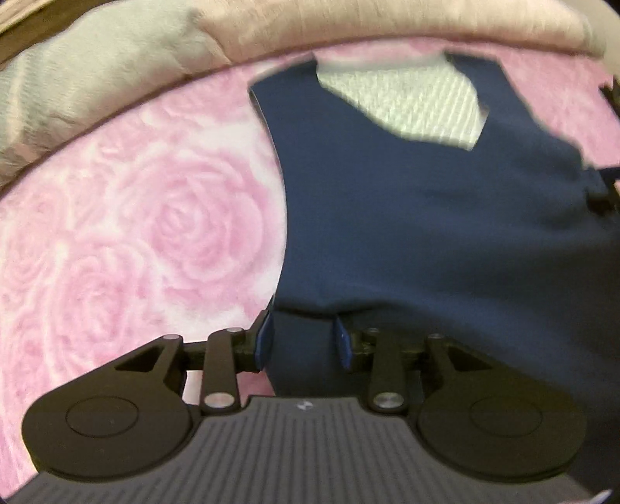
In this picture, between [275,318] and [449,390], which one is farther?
[275,318]

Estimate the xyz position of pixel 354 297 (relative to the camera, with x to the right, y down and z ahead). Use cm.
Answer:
(2.7, 2.6, 15.2)

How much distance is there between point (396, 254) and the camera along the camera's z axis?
0.163 metres

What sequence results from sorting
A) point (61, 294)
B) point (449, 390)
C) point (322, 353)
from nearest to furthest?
point (449, 390) < point (322, 353) < point (61, 294)

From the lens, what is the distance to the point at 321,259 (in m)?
0.165

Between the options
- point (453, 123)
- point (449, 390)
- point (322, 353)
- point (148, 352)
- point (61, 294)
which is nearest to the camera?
point (449, 390)

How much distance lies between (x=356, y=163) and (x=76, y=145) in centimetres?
31.7

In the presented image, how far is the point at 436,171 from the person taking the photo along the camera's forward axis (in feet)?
0.614

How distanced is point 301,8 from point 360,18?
0.073 m

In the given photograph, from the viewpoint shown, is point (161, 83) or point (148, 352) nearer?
point (148, 352)

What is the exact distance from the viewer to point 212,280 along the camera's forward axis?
0.176m

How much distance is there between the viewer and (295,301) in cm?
15.3

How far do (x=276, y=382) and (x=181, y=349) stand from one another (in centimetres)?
6.5

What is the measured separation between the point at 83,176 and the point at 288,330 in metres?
0.260

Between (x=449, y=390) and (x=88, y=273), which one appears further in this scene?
(x=88, y=273)

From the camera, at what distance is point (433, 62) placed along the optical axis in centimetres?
26.9

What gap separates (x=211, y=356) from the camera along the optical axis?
0.268 feet

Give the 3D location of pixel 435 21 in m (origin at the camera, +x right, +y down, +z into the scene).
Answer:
(0.175, -0.303, 0.266)

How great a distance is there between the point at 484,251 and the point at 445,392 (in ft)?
0.417

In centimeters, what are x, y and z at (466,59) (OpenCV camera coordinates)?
(20.7, -24.2, 26.7)

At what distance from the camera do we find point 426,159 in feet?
0.632

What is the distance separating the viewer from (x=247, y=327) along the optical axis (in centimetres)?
16.3

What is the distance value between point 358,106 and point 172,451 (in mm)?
257
